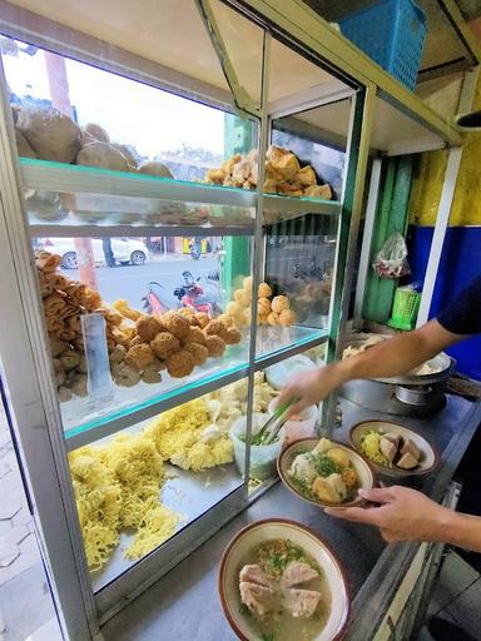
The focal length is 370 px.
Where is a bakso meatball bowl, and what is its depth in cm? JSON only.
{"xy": [325, 472], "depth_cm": 62.7}
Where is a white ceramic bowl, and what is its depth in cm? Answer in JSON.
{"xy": [307, 447], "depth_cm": 70.0}
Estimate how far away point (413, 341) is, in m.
0.67
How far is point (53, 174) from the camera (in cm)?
35.1
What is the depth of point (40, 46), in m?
0.49
